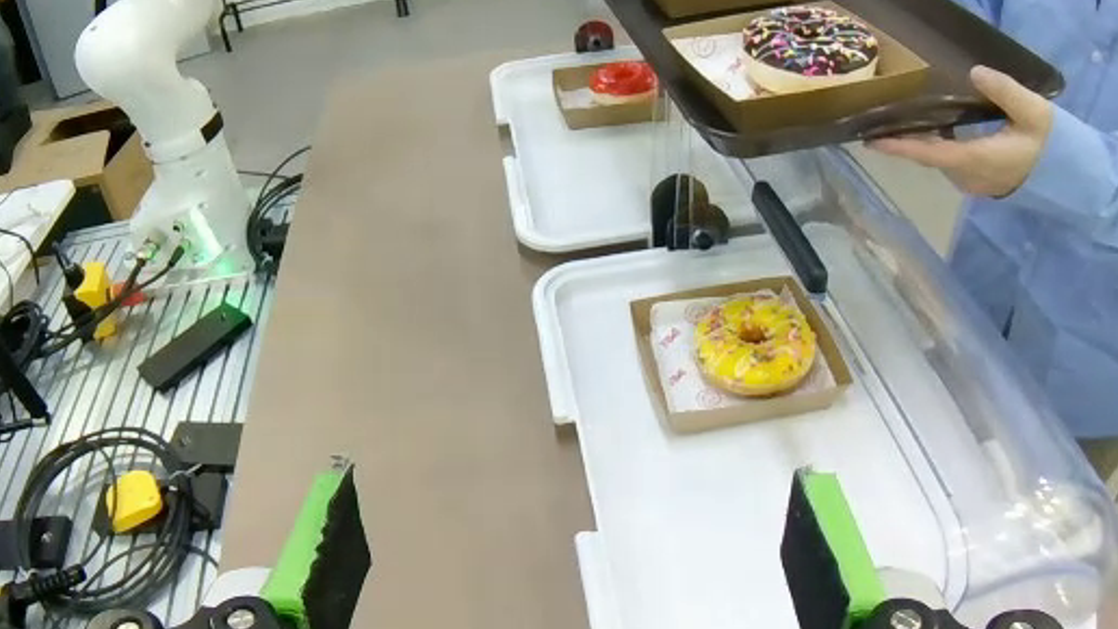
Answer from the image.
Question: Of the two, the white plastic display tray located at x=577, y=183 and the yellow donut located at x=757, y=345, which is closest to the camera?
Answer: The yellow donut.

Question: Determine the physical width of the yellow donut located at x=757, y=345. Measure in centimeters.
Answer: Roughly 9.2 cm.

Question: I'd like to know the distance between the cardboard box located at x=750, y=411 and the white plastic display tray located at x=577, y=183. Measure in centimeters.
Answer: Roughly 36.6 cm.

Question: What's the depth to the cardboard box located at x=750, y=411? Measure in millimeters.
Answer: Roughly 550 mm.

